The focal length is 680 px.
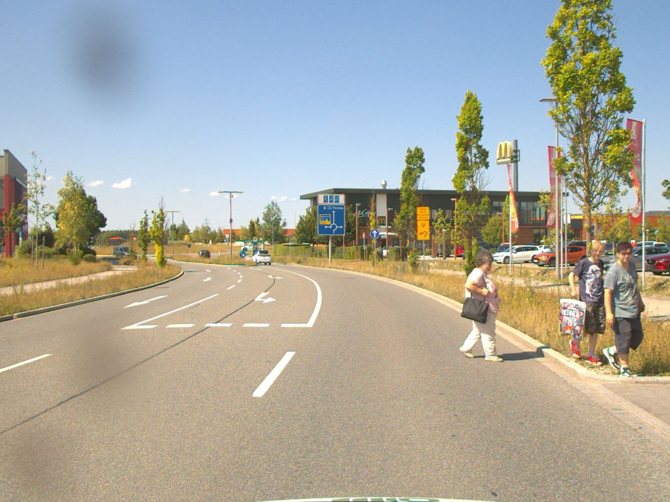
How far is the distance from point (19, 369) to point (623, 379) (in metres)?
7.49

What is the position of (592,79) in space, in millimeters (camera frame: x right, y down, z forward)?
(4560, -2892, 11854)

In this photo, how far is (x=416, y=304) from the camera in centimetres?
1868

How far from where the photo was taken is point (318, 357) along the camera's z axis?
9508 mm

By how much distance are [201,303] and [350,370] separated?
1138 centimetres

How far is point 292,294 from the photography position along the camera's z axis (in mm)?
22534

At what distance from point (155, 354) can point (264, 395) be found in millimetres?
3105

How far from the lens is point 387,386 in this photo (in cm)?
756

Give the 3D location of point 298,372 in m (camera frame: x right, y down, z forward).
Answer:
(-0.46, 1.44, 8.43)

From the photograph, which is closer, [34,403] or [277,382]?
[34,403]

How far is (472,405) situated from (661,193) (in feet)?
67.7

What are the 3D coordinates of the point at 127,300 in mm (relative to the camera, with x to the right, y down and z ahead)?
(-6669, 1525, 21904)

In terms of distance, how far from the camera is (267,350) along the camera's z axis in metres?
10.0

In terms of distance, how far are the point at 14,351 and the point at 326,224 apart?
1979 inches

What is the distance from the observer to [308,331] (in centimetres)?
1244

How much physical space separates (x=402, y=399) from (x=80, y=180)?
2000 inches

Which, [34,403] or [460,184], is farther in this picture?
[460,184]

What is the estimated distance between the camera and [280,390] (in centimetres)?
732

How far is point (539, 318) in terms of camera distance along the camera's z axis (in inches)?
508

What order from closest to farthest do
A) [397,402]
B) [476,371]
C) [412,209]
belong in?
[397,402]
[476,371]
[412,209]

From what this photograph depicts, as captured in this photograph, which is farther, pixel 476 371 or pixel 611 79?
pixel 611 79

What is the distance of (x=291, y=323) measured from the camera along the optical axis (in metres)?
13.8

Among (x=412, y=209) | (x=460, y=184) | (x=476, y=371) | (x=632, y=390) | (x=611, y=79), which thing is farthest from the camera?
(x=412, y=209)
